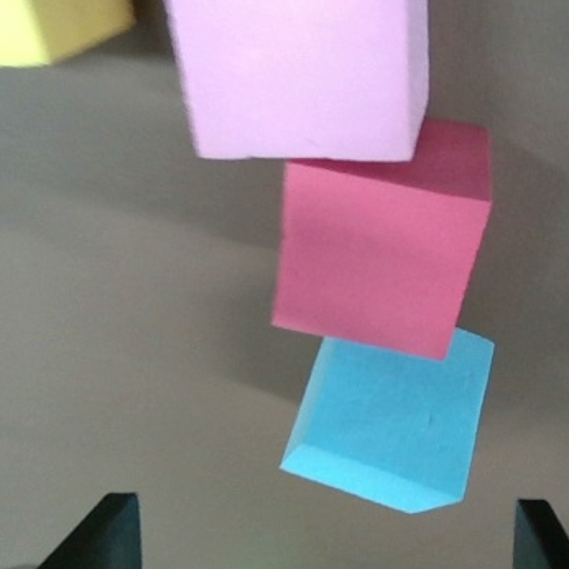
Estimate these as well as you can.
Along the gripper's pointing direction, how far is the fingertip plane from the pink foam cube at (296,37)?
The pink foam cube at (296,37) is 0.8 centimeters ahead.

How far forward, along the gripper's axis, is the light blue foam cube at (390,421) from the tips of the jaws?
I'd say 6.0 centimeters.

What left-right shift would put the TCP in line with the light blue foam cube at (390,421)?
1.8 centimeters to the right to line up with the light blue foam cube at (390,421).

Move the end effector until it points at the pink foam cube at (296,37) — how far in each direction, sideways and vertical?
Jog 0.8 centimeters to the left and 12.6 centimeters up.

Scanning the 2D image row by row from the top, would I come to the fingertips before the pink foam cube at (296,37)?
No.

